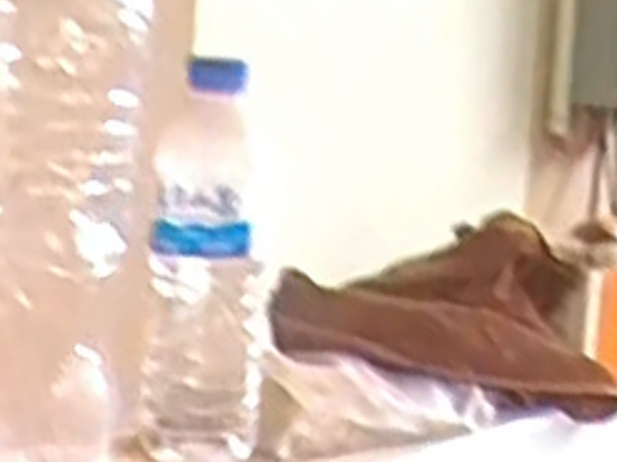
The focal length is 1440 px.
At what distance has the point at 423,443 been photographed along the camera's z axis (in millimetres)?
833

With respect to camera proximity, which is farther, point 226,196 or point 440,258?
point 440,258

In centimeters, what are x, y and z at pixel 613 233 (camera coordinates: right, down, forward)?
(22.1, 0.2, 103.8)

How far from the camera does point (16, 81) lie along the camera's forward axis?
0.698 metres

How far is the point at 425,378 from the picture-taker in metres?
0.898

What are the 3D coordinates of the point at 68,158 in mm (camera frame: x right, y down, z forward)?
(-110, -34, 672)

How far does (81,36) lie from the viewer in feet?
2.181

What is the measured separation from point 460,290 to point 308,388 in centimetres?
18.3

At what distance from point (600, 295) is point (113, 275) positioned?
408mm

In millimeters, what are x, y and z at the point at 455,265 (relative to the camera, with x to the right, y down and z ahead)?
(98, 23, 959)

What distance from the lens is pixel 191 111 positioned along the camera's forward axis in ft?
2.549

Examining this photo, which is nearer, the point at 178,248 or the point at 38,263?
the point at 38,263

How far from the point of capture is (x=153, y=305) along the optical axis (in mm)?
777

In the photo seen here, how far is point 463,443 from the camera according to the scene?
872 mm

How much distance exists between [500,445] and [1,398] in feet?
1.136

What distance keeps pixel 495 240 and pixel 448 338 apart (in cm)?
8.2

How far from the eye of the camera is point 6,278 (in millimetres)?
666

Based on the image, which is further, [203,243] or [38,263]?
[203,243]

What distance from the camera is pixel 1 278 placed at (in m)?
0.667

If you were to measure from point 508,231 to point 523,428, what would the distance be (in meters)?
0.133

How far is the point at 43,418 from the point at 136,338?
0.284ft

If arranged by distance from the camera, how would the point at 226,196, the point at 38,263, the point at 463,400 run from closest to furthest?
the point at 38,263 → the point at 226,196 → the point at 463,400

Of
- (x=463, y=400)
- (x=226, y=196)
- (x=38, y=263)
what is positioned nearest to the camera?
(x=38, y=263)
